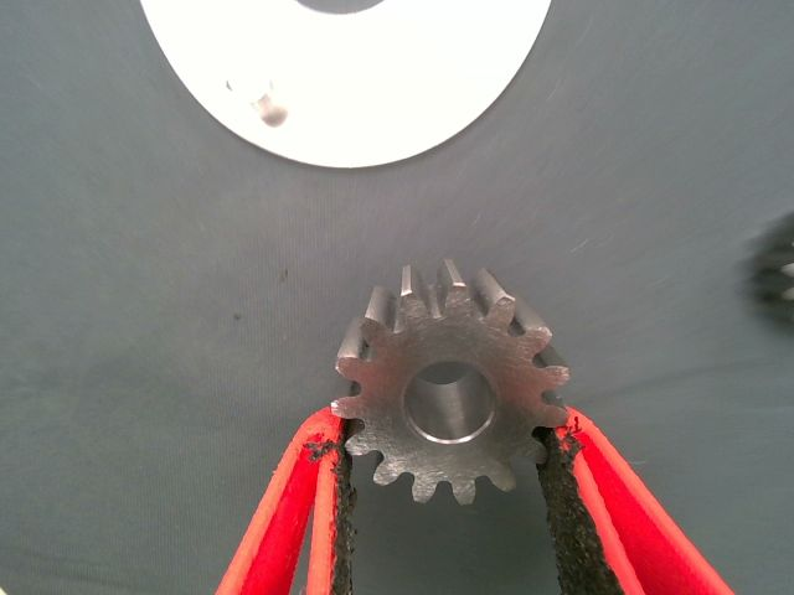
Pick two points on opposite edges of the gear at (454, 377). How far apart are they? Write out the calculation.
True size ≈ 3.7 cm
Opposite edges: (372, 450), (532, 310)
Size in pixels = √((532 - 372)² + (450 - 310)²) = 213 px
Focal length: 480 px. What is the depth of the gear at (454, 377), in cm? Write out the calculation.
Distance from the camera = focal length × true size / size in pixels = 480 × 3.7 / 213 = 8.3 cm
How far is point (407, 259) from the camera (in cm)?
16.8
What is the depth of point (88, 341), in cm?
17.7
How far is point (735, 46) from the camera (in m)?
0.153
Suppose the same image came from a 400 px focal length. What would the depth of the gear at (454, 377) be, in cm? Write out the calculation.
Distance from the camera = focal length × true size / size in pixels = 400 × 3.7 / 213 = 6.9 cm
